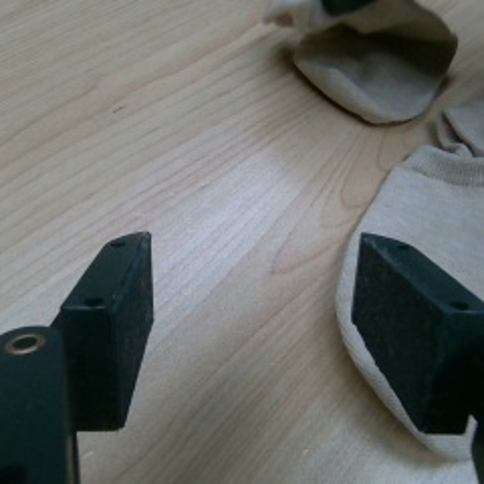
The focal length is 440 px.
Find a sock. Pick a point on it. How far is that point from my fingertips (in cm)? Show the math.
Where the fingertips would meet: pixel (249, 271), depth ~ 11.4 cm
Sock: pixel (376, 53), depth ~ 23.0 cm
Ahead = object depth - fingertip depth = 23.0 - 11.4 = 11.6 cm
Right of the fingertips ~ 7.7 cm
Down from the fingertips ~ -10.7 cm
Total distance = sqrt(ahead**2 + right**2 + down**2) = sqrt(11.6**2 + 7.7**2 + (-10.7)**2) = 17.6 cm
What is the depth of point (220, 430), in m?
0.131
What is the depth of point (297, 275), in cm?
16.2
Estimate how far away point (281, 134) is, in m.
0.203
